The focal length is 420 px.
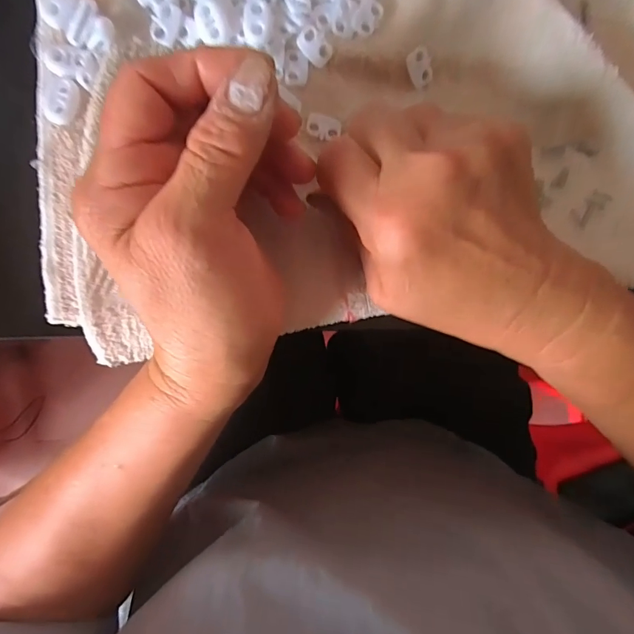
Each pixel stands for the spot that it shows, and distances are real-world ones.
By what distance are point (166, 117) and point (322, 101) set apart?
10.3 cm

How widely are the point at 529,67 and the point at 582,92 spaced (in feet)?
0.100

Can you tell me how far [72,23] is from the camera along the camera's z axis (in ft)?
0.659

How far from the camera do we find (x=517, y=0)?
0.223m

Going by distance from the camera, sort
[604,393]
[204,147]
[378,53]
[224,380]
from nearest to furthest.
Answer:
[204,147], [224,380], [604,393], [378,53]

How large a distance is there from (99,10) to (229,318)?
17.4cm

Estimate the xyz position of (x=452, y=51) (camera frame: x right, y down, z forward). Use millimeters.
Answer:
(72, -141, 229)

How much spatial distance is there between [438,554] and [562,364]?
10.7cm

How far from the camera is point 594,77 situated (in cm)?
22.1

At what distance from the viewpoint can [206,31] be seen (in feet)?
0.676

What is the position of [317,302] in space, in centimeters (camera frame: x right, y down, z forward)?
(0.0, -0.7, 21.3)

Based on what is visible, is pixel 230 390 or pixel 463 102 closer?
pixel 230 390

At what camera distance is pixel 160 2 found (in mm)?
202

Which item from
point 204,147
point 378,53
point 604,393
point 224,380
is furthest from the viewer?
point 378,53

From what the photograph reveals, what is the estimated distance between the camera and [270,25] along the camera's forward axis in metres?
0.210

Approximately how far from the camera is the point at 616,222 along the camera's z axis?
244 millimetres

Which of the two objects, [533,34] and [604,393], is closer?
[604,393]

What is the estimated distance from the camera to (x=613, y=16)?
0.831ft

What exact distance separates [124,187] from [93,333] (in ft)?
0.303

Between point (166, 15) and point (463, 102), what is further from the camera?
point (463, 102)

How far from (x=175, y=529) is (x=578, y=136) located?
0.343m

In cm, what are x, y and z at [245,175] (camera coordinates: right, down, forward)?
(-2.5, -4.8, 14.3)

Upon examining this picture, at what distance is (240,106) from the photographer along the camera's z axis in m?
0.138
